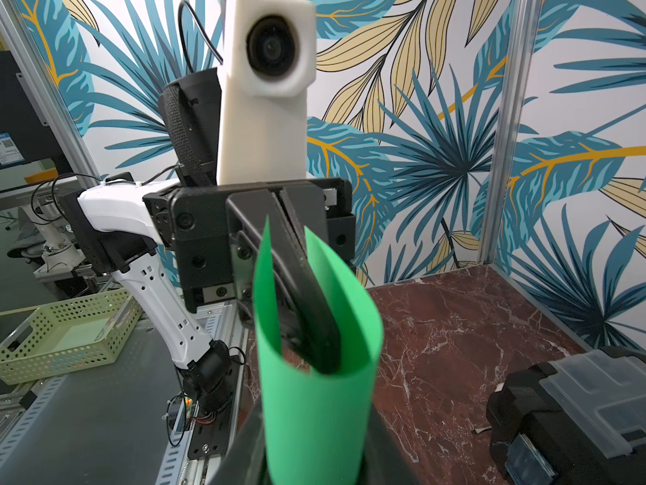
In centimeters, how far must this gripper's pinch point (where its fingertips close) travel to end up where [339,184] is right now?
10.8

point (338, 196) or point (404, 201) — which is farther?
point (404, 201)

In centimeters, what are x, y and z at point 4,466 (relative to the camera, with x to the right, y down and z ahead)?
(-62.0, 40.6, 50.0)

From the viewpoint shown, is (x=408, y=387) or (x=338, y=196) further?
(x=408, y=387)

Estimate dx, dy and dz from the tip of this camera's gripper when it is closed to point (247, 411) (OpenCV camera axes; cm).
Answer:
(-15.1, 26.9, 45.2)

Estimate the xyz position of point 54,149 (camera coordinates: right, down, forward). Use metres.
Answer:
(-0.717, -0.231, 0.680)

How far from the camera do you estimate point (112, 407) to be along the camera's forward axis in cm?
57.8

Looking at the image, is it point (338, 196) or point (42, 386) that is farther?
point (42, 386)

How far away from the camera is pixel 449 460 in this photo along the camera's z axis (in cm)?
45.0

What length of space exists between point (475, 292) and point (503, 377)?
0.772ft

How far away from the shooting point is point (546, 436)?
31.9cm

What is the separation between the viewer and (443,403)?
522mm

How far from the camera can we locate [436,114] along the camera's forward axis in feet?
2.167

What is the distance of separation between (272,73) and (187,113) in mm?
96

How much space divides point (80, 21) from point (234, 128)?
66.1 centimetres

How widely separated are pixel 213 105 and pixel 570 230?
73.2 cm

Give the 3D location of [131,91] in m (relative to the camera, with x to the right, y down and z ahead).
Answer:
(-0.411, -0.301, 0.555)

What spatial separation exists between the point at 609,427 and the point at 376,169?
0.557 metres

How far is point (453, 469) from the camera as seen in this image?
44.0cm

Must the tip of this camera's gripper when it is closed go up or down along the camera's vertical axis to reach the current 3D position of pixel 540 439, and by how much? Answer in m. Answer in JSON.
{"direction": "down", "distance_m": 0.160}

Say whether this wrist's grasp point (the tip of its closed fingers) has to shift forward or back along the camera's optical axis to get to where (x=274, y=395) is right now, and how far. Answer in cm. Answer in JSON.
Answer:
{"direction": "back", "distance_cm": 4.8}

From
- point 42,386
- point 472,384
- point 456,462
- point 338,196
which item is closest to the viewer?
point 338,196

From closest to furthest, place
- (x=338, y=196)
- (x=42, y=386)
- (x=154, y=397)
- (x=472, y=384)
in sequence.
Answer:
(x=338, y=196)
(x=472, y=384)
(x=154, y=397)
(x=42, y=386)

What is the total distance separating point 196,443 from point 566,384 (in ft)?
1.907

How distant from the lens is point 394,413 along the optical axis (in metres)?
0.518

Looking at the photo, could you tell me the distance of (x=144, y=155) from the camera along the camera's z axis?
61.6 centimetres

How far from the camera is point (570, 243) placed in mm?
605
